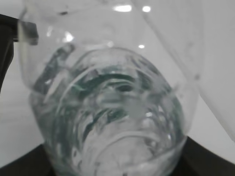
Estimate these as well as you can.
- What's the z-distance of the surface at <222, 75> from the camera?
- ~471 millimetres
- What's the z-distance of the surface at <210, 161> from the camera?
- ~67 millimetres
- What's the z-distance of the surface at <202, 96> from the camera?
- ~535 millimetres
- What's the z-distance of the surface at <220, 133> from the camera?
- ~486 millimetres
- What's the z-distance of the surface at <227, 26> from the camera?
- ~439 millimetres
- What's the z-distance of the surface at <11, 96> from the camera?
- ~361 millimetres
